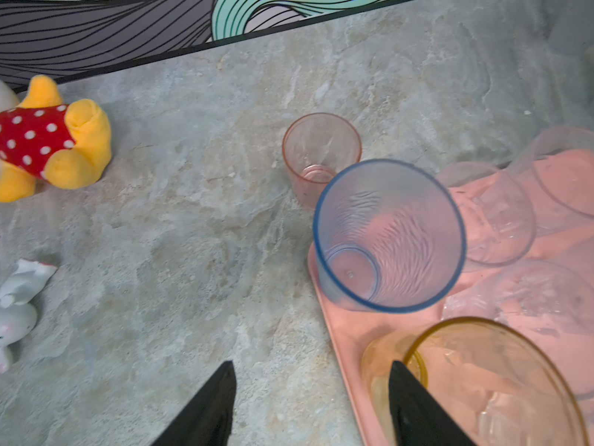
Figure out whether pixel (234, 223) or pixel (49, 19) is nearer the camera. Pixel (234, 223) sits closer.
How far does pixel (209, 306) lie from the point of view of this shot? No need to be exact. Pixel (209, 306) sits about 10 inches away.
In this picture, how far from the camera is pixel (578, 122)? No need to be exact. About 13 inches.
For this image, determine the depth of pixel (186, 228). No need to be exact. Roughly 12 inches from the viewpoint.
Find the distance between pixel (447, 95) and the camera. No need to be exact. Close to 14 inches.
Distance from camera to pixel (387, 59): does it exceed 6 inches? yes
